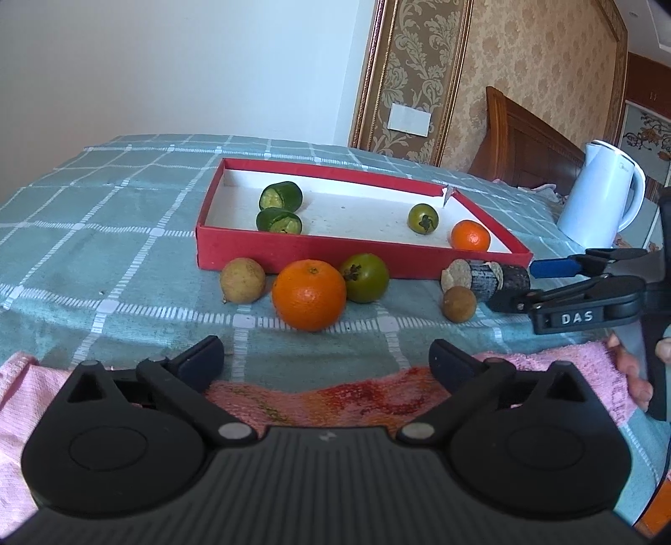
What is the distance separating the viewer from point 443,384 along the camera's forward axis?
11.8cm

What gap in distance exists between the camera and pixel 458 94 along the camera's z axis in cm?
100.4

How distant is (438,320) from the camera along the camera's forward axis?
20.5cm

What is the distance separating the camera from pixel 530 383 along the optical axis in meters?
0.08

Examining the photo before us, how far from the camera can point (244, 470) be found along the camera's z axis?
0.05m

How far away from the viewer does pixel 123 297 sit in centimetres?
16.8

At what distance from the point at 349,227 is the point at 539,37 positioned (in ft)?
5.55

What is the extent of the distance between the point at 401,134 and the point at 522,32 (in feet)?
3.11

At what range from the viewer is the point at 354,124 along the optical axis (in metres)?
0.86

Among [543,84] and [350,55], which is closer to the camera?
[350,55]

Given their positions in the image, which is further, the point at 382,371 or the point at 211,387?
the point at 382,371

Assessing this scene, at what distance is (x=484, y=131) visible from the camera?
1159 millimetres

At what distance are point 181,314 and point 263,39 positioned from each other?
0.85 metres

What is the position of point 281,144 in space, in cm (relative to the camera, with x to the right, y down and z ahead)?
(-9.6, -25.9, 63.0)

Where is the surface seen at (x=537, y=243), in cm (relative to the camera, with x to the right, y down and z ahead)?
(33.5, -3.3, 41.3)

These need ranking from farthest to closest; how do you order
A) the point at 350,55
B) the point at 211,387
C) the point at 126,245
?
the point at 350,55, the point at 126,245, the point at 211,387

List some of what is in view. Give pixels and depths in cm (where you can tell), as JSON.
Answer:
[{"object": "wooden headboard", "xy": [524, 138], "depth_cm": 115.8}, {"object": "checked green cloth", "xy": [105, 235], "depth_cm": 22.2}, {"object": "pink towel", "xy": [378, 394], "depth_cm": 13.0}, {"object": "red box", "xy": [294, 256]}, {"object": "green tomato", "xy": [422, 218], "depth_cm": 31.4}, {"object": "smaller brown fruit", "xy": [459, 304], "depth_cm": 20.0}]

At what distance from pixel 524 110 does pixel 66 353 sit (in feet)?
5.53
